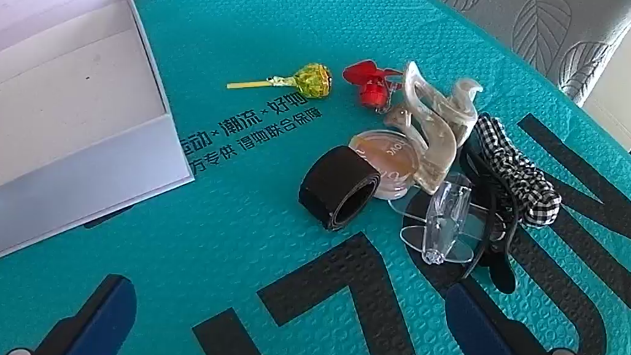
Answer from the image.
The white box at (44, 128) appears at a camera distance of 0.27 m.
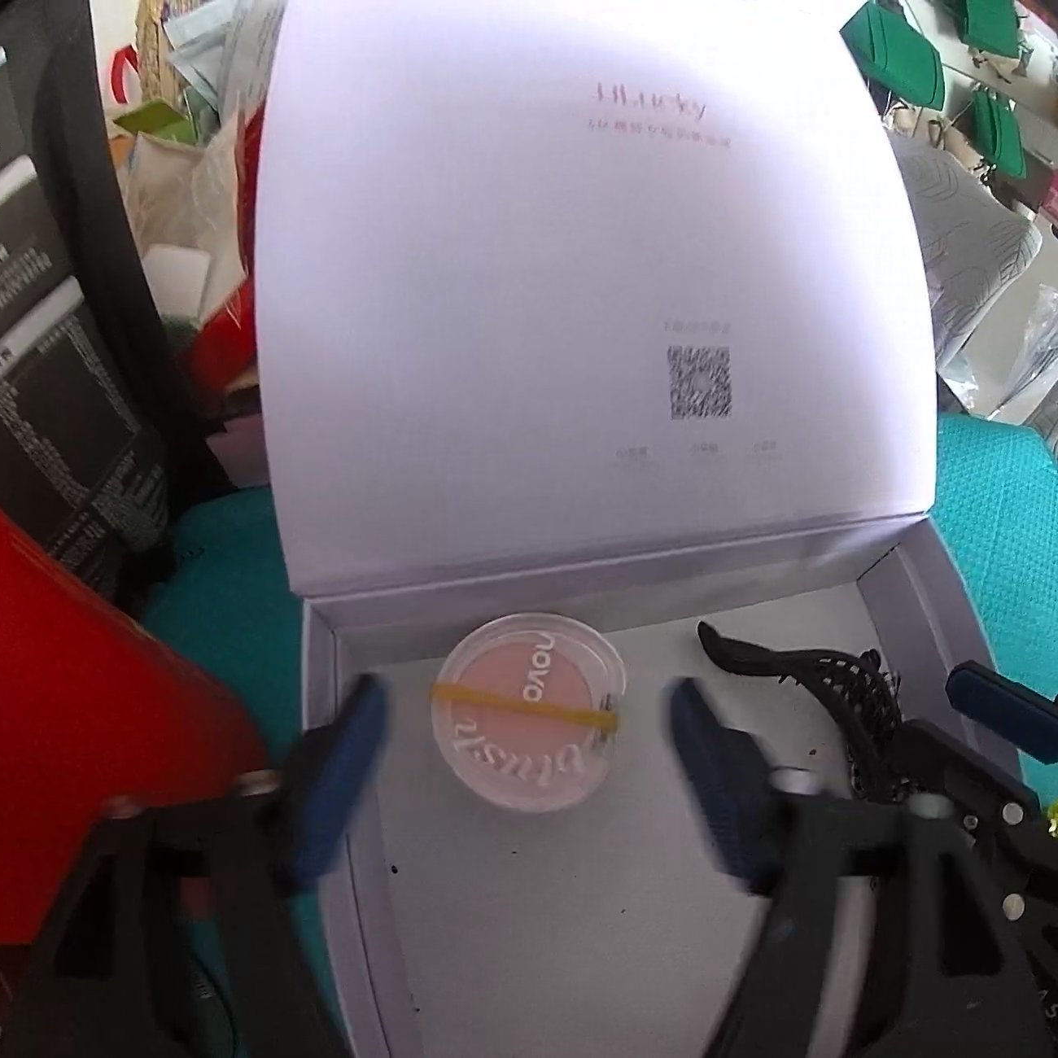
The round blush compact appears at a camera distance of 0.13 m.
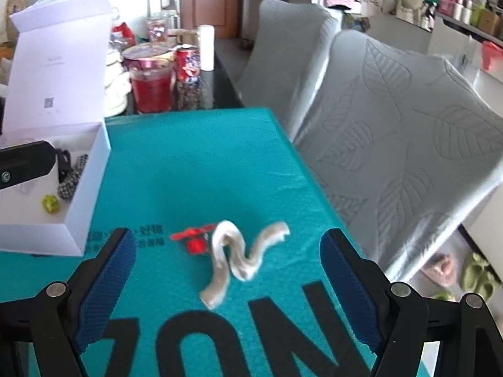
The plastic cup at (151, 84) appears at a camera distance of 0.53 m.
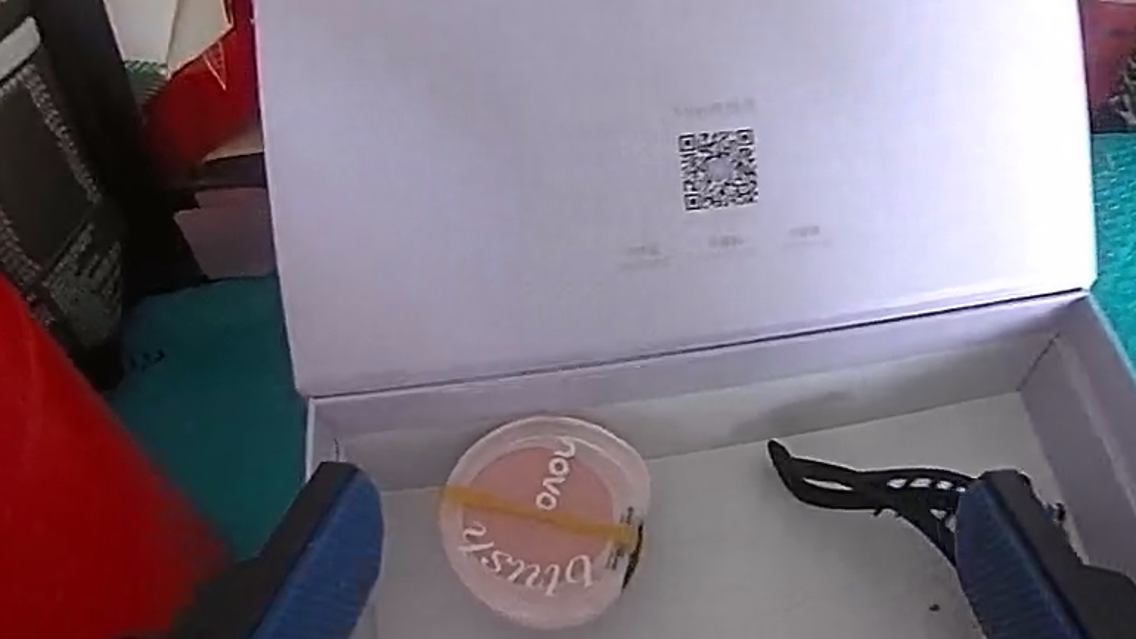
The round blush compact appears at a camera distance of 0.21 m.
